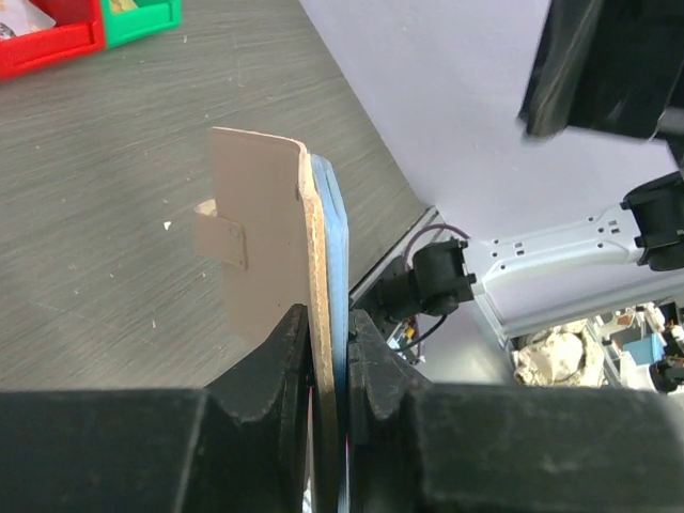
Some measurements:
checking depth order, the point at <98, 385> or the holder @ <264, 230> nearer the camera? Answer in JSON. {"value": "holder @ <264, 230>"}
how far away is the point at <170, 337> from the camera in this shot
Use inches. Answer in JSON. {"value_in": 17.0}
How far back from the lens is the point at <210, 100>, in inches? Answer in JSON. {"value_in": 22.9}
Check whether the distance from the camera to the point at <279, 93> is below 43 inches. Answer in JSON. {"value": true}
Does the point at <424, 61> lie beyond 10 inches of the camera? Answer in JSON. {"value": true}
